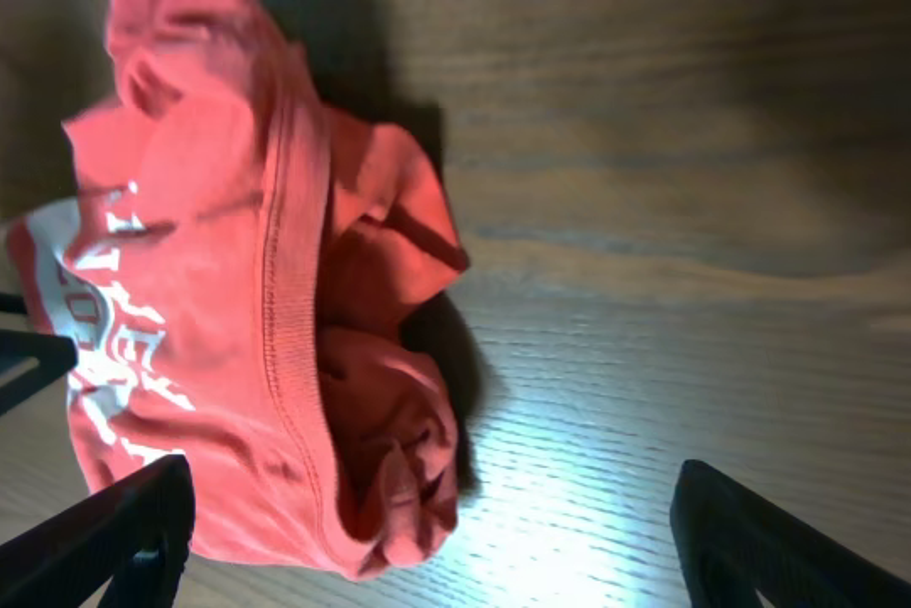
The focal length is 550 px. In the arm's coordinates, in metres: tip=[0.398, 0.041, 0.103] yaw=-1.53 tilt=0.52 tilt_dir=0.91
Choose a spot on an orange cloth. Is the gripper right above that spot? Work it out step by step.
Orange cloth: at (242, 255)
Spot straight below the gripper: (564, 368)
Gap right in the picture ~ -0.093 m
Gap up in the picture ~ 0.041 m
Picture right, in the arm's axes = (cos(yaw), sin(yaw)) = (cos(-1.53), sin(-1.53)) = (0.041, -0.999)
Picture up, in the arm's axes = (-sin(yaw), cos(yaw)) = (0.999, 0.041)
Move = gap right * picture right + gap up * picture up = -0.093 * (0.041, -0.999) + 0.041 * (0.999, 0.041) = (0.037, 0.095) m
Target = tip + move = (0.398, 0.041) + (0.037, 0.095) = (0.435, 0.136) m
Distance to move = sqrt(0.037**2 + 0.095**2) = 0.102 m
Lined up (within 0.02 m)? 0.102 >= 0.02, so no
